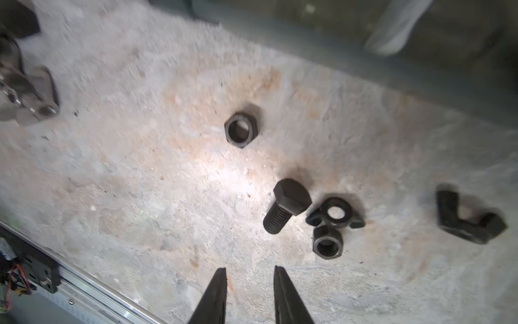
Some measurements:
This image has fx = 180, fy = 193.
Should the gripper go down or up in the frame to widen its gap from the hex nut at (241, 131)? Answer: down
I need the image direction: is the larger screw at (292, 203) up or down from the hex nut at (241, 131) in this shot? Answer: down
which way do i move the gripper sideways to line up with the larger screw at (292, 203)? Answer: right
